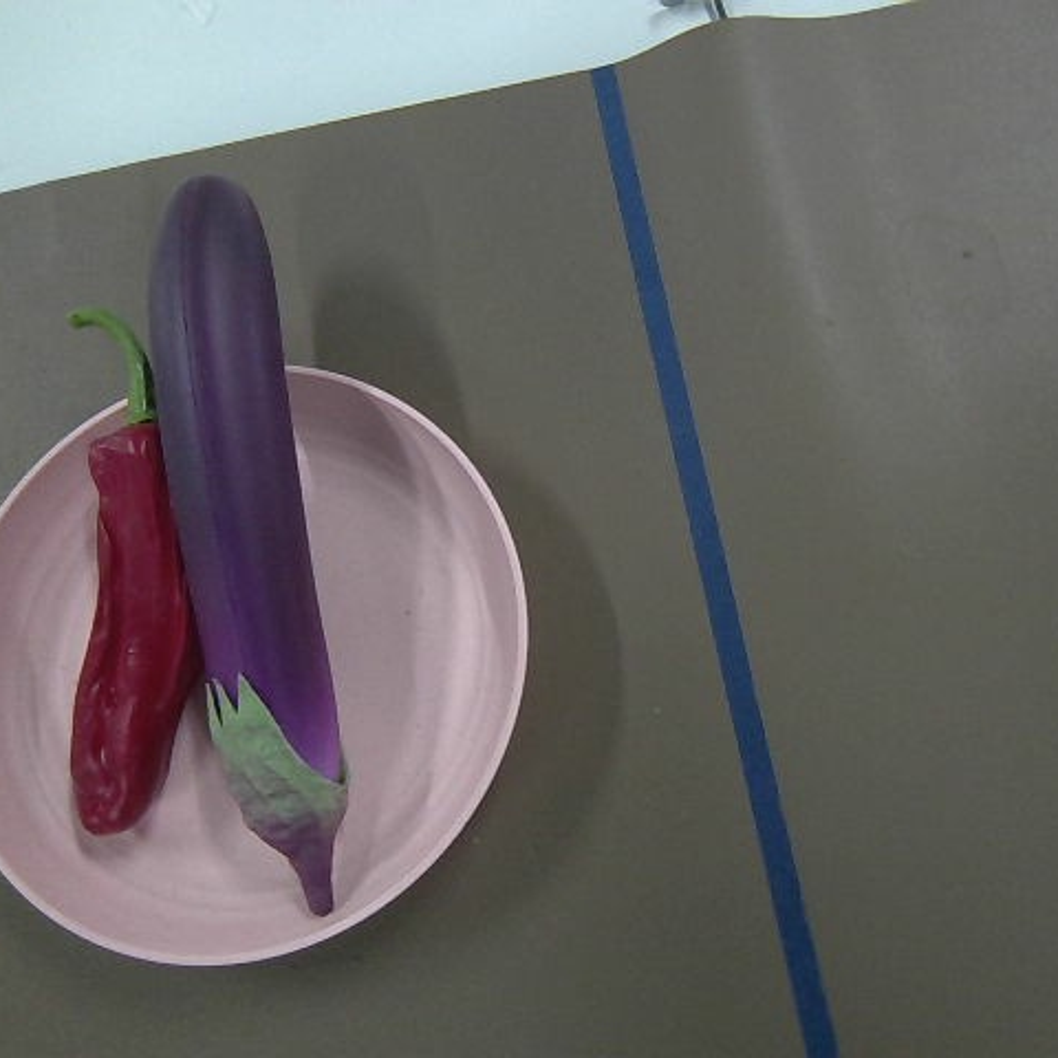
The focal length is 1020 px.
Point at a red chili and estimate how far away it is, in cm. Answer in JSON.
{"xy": [142, 666], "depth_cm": 33.4}
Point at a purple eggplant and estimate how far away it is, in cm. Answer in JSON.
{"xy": [214, 325], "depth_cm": 32.7}
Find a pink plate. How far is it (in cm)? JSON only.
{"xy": [411, 541], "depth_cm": 37.1}
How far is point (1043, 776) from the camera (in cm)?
34.3
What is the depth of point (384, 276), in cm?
40.6
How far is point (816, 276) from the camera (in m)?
0.39
